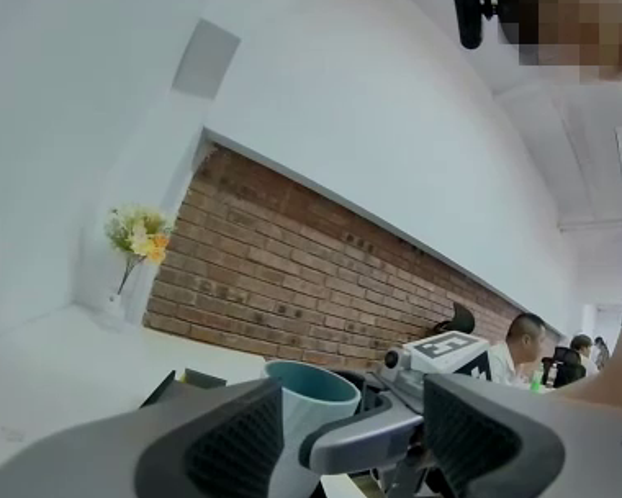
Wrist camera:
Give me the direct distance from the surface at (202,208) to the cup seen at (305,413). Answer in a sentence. distance from the surface at (202,208) to the cup seen at (305,413) is roughly 85.4cm
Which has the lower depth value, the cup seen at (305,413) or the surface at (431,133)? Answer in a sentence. Between the surface at (431,133) and the cup seen at (305,413), the nearer to the camera turns out to be the cup seen at (305,413).
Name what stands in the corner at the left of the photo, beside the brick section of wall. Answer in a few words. a vase of flowers
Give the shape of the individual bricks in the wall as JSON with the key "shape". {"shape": "rectangular"}
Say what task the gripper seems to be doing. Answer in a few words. picking up or moving a cup
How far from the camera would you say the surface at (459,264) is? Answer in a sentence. The z-distance from the camera to the surface at (459,264) is 126.0cm.
